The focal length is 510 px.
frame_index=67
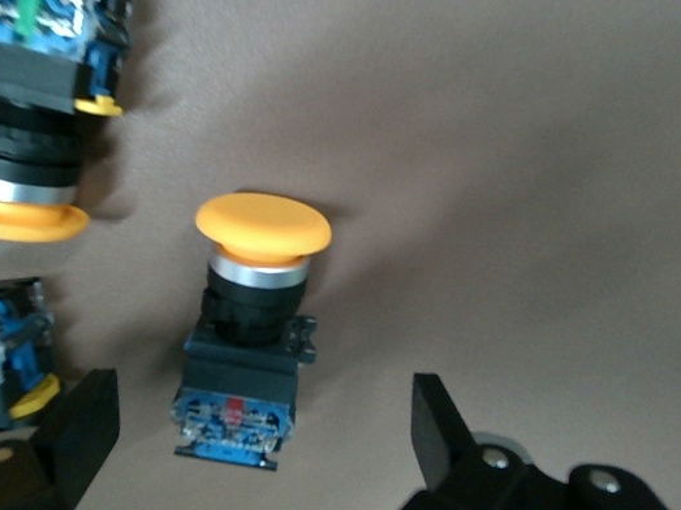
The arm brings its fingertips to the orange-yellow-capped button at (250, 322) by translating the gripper 0.4 centimetres left, 2.7 centimetres up and 1.7 centimetres back.
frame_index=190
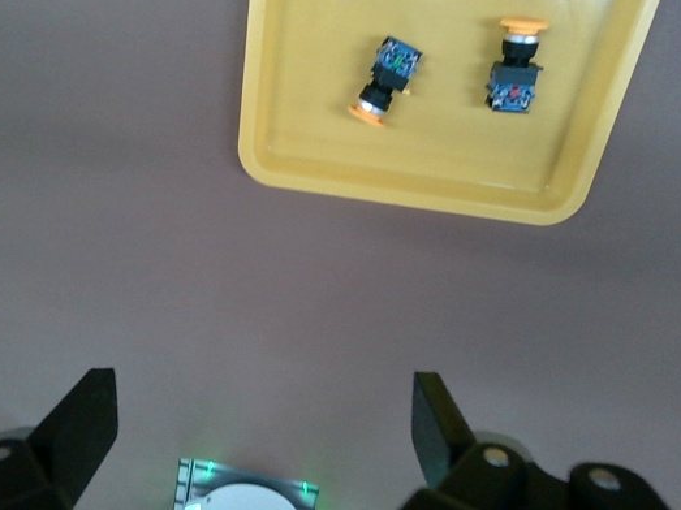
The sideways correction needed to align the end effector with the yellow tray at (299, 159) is 1.1 centimetres right.
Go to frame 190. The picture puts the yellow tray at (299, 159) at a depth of 50.9 centimetres.
